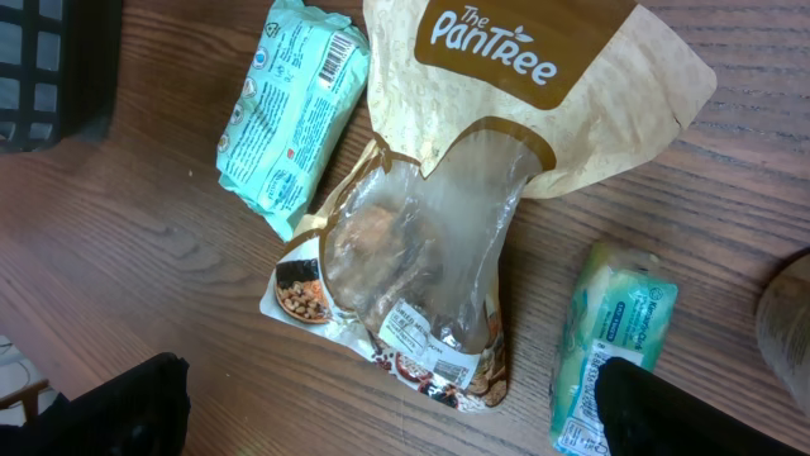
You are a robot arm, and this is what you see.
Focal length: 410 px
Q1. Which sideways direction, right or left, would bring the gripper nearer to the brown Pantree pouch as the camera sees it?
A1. Right

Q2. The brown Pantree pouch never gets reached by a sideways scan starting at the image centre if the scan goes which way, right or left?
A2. Left

